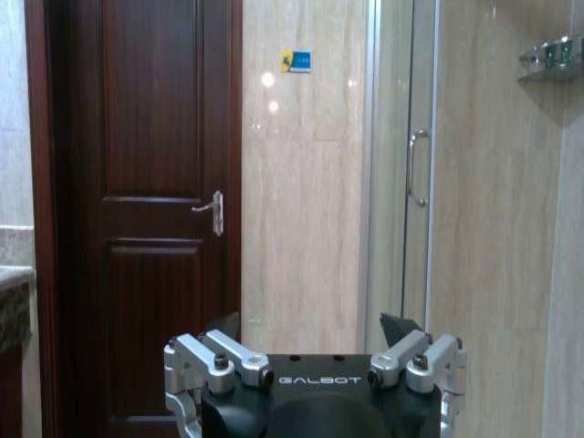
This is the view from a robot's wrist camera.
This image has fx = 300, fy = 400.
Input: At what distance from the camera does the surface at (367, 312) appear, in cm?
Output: 128.7 cm
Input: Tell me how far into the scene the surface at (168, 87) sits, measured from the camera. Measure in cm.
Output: 130.8 cm
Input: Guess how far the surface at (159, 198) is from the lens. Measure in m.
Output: 1.322 m
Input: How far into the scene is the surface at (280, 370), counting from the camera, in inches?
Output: 5.4 in
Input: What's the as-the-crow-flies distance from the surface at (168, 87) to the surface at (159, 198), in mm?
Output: 372 mm
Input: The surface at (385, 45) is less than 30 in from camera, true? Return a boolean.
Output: false
